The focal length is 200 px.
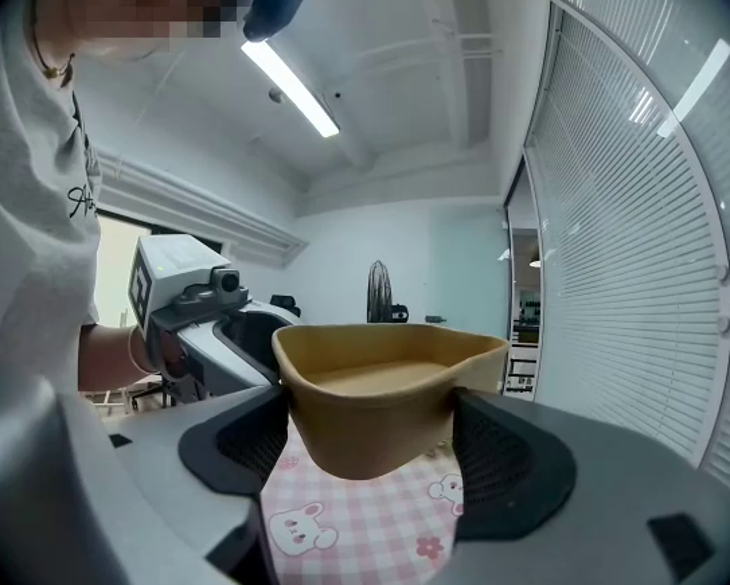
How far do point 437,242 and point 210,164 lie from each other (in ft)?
9.87

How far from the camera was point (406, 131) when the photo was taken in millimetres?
2347

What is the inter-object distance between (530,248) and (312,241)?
9.787 ft

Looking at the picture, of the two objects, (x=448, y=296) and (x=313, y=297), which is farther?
(x=313, y=297)

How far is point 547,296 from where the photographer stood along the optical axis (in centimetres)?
101.4

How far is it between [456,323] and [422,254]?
35.11 inches

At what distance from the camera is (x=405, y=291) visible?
7.873 feet

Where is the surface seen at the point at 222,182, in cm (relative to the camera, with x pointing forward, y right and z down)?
(212.4, -185.6, -142.1)

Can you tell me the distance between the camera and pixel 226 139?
6.681ft

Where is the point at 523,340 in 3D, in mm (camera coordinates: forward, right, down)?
(1962, 1833, 570)

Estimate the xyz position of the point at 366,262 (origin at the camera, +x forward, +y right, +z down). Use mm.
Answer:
(2658, 17, -392)

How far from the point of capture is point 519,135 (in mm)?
1136

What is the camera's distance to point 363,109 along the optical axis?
2028 millimetres

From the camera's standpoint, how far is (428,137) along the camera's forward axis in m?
2.42

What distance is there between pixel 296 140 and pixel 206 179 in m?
1.38

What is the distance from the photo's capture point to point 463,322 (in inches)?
82.95

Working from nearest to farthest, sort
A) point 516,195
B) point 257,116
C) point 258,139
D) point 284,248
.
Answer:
point 516,195 < point 257,116 < point 258,139 < point 284,248

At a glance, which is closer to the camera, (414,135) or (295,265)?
(414,135)

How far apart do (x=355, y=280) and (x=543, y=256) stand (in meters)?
2.09

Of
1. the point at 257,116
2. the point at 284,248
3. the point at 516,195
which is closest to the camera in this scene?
the point at 516,195

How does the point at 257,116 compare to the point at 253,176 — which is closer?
the point at 257,116

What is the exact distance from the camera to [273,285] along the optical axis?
3.18 m

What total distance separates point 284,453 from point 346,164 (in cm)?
365.0
